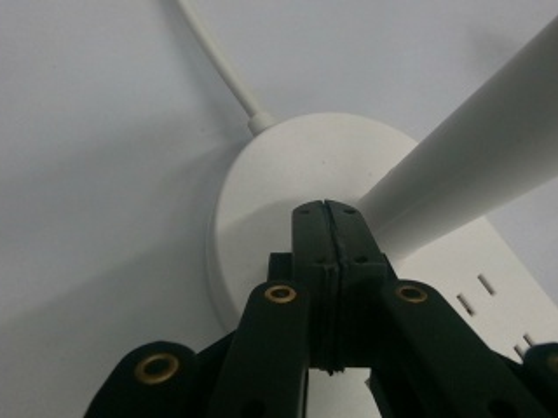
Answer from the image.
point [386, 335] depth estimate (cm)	6.7
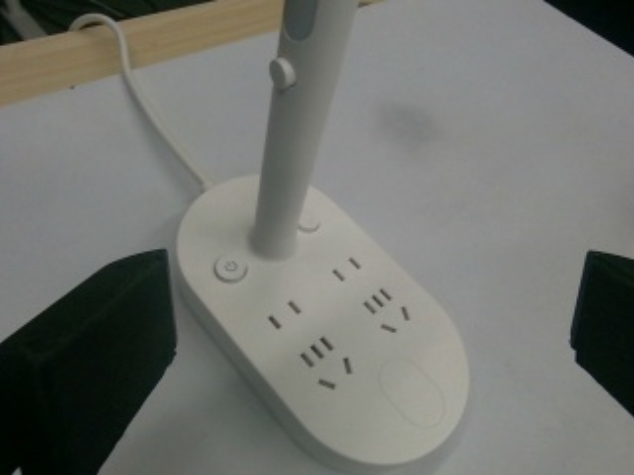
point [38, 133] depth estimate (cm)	28.4
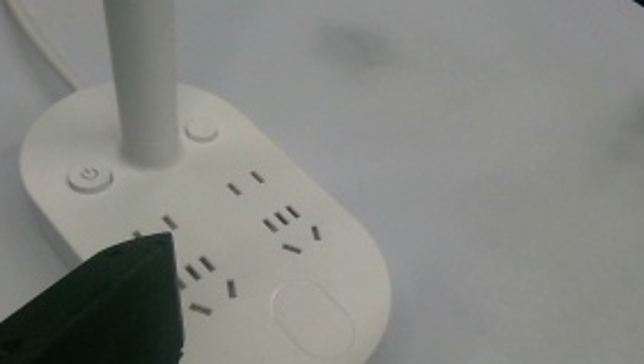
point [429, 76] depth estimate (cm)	36.7
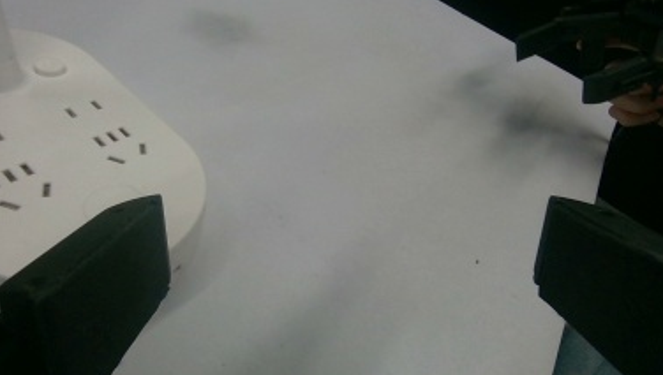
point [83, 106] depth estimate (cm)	18.6
